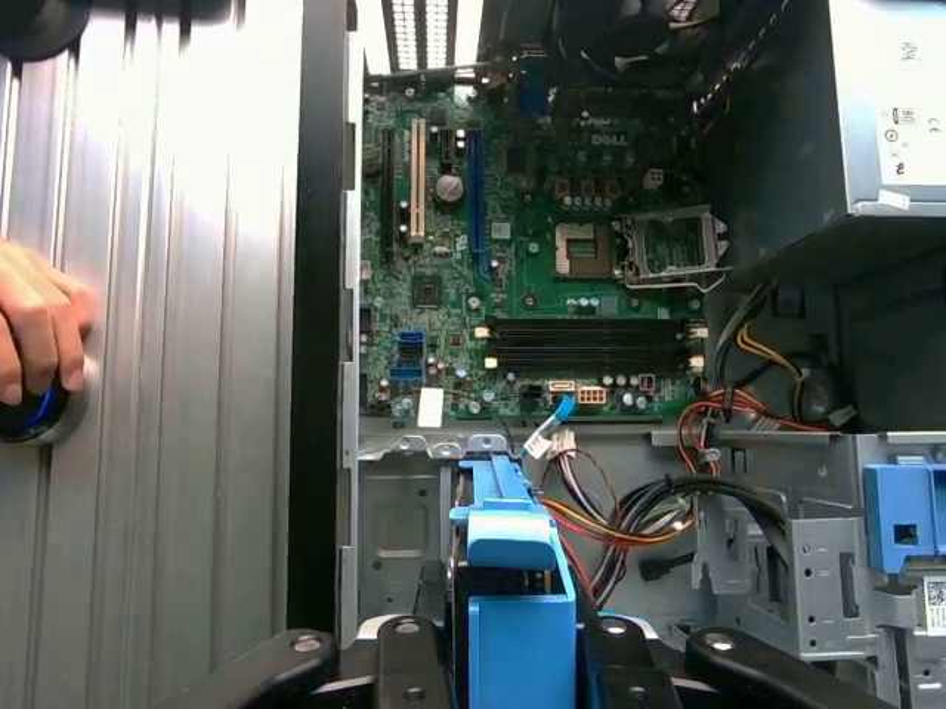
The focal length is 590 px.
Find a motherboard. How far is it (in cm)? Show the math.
Location: (543, 244)
Endpoints: (540, 414), (543, 90)
Span in pixels = √((543 − 540)² + (414 − 90)²) = 324 px
Physical span ≈ 22.9 cm
Distance from the camera = focal length × physical span / span in pixels = 590 × 22.9 / 324 = 41.7 cm
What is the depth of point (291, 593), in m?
0.228
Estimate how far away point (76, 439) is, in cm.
39.8
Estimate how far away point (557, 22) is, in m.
0.334
